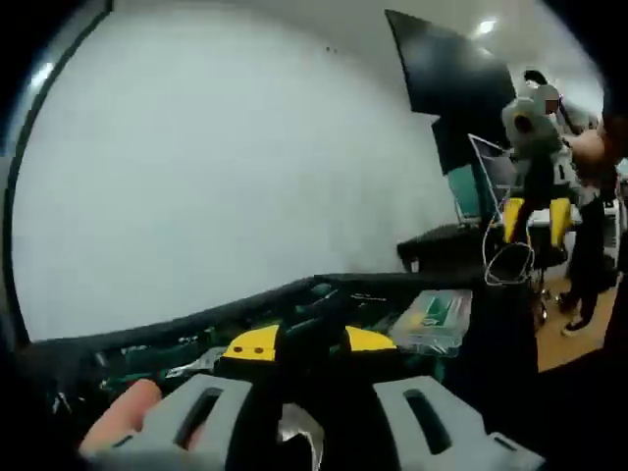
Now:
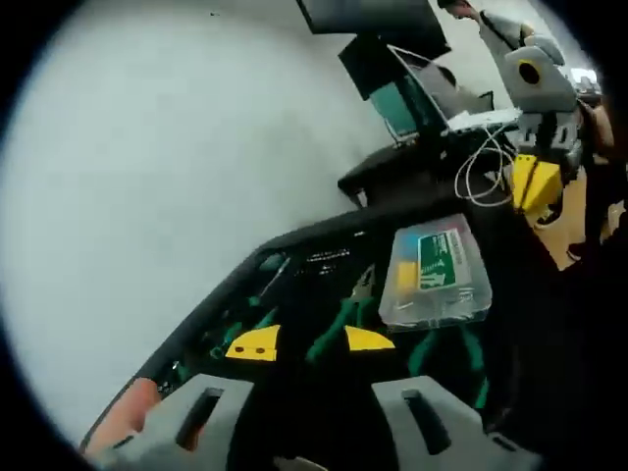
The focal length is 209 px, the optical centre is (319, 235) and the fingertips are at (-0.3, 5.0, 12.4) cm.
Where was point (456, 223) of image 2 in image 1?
[464, 294]
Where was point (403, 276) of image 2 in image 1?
[412, 318]
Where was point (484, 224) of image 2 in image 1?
[488, 300]
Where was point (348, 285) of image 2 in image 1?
[375, 317]
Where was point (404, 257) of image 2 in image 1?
[419, 306]
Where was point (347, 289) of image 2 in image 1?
[373, 320]
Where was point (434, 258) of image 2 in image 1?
[437, 310]
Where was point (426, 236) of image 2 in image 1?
[439, 297]
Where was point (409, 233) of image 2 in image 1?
[430, 293]
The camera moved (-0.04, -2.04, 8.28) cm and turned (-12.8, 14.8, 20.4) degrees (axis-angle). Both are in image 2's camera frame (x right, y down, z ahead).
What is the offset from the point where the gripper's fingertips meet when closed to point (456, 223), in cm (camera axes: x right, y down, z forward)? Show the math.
Same point in image 1: (464, 294)
Lens distortion: too large to triangulate
Depth by eye: about 16.0 cm
Right of the camera: about 12.5 cm
Down from the camera: about -1.1 cm
From the fingertips = (right, down, depth) - fingertips = (12.5, -1.1, 16.0) - (-0.3, 5.0, 12.4) = (12.8, -6.1, 3.6) cm
Is that point where the fingertips would close? no
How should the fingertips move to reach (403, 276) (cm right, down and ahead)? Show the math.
Same point in image 1: (412, 318)
Lens distortion: too large to triangulate
Depth by eye: about 14.6 cm
Right of the camera: about 6.4 cm
Down from the camera: about 3.0 cm
From the fingertips = (right, down, depth) - fingertips = (6.4, 3.0, 14.6) - (-0.3, 5.0, 12.4) = (6.7, -2.0, 2.2) cm
Is that point where the fingertips would close? no
